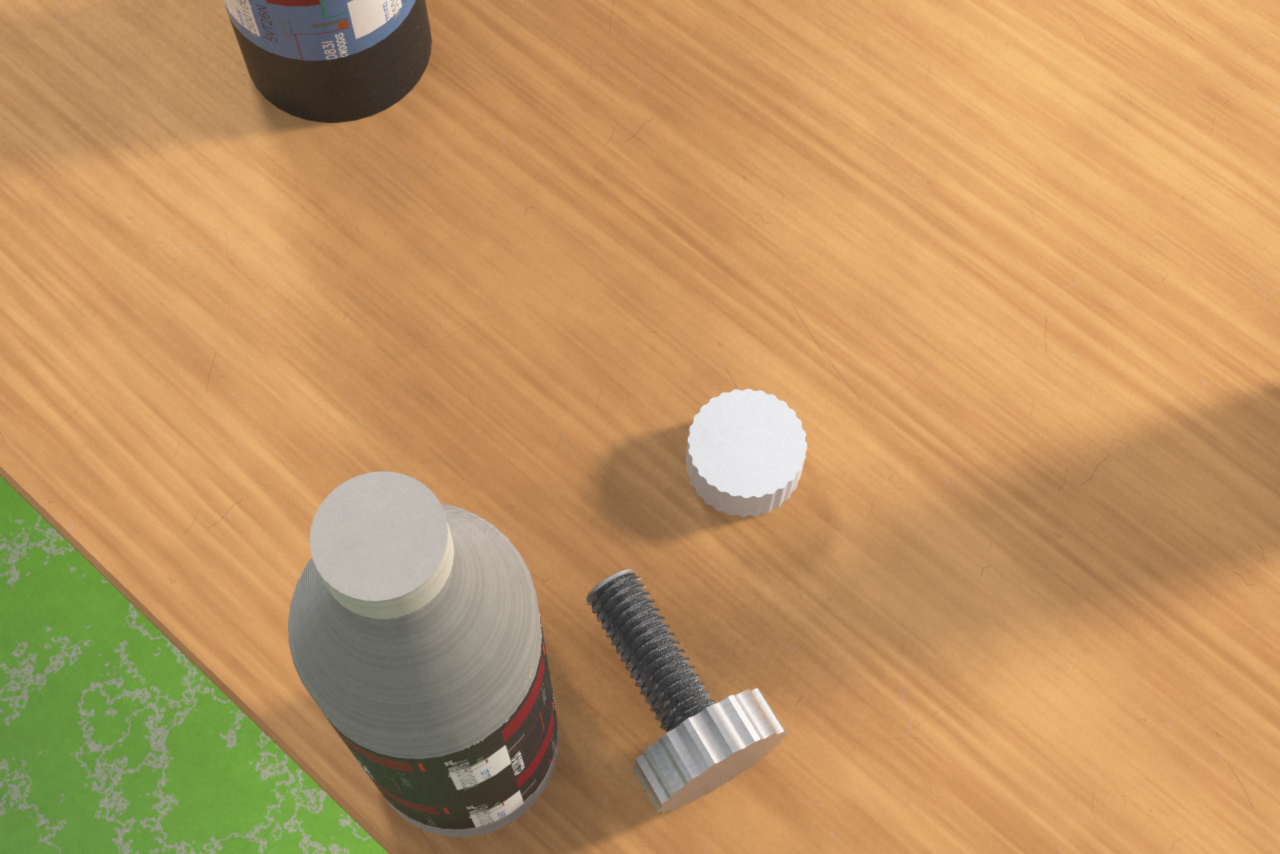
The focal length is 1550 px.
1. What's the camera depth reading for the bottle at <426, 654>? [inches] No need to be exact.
14 inches
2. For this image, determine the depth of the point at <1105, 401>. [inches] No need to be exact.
23 inches
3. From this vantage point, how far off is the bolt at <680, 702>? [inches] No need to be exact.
19 inches
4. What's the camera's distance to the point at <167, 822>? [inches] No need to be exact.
49 inches
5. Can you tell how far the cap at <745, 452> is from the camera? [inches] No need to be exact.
21 inches
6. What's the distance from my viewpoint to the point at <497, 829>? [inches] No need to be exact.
20 inches
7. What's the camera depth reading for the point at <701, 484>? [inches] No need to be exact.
21 inches
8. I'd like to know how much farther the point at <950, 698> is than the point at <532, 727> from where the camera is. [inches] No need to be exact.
4 inches
